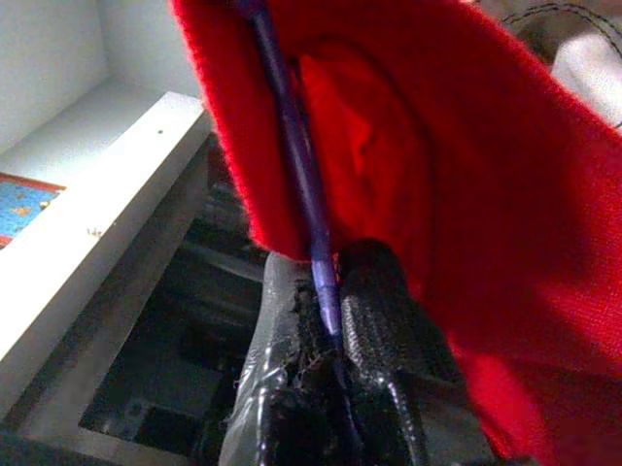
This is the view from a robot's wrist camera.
the spot at (x=322, y=386) distance to camera: 62mm
the spot at (x=277, y=352) depth value: 62mm
the spot at (x=376, y=293) distance to camera: 68mm
depth at the spot at (x=311, y=171): 73mm
